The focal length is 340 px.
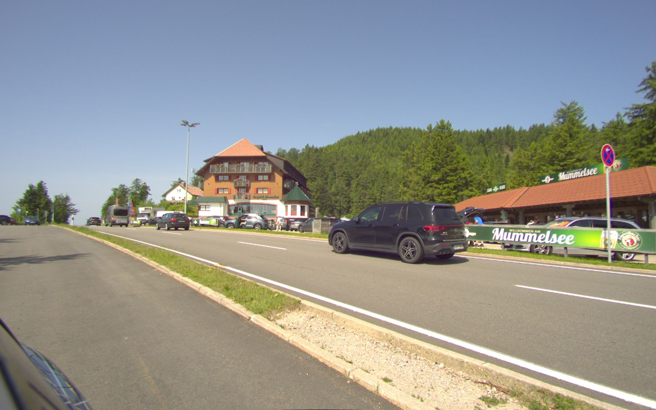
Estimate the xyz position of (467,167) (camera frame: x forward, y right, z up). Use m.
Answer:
(66.54, 28.28, 6.88)

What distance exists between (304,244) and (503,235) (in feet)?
26.1

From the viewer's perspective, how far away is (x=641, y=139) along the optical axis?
51.4 m

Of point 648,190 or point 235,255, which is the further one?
point 648,190

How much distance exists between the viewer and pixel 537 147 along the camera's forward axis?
6431 cm

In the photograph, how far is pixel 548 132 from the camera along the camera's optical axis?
6083 cm

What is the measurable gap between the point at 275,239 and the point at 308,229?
40.9 feet

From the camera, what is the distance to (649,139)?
51.1 metres

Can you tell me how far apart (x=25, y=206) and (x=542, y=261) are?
97.1 m

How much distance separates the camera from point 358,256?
1067 cm

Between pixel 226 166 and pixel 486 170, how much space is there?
59421 millimetres

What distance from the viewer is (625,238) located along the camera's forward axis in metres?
8.85

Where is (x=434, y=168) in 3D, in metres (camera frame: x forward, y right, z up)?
(69.25, 22.66, 6.90)

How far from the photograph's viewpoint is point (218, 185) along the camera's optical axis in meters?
77.0

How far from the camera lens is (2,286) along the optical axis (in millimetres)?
6747

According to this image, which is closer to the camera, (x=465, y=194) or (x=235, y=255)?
(x=235, y=255)

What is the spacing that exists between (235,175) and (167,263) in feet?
231

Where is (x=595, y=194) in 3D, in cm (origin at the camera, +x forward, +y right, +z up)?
(2657, 2120, 72)

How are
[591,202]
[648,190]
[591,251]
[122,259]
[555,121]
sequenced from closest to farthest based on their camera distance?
1. [122,259]
2. [591,251]
3. [648,190]
4. [591,202]
5. [555,121]

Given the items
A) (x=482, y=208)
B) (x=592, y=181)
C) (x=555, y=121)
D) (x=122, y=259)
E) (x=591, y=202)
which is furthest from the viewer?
(x=555, y=121)

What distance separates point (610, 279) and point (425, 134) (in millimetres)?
63981

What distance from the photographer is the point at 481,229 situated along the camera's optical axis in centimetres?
855

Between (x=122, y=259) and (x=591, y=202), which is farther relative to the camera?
(x=591, y=202)
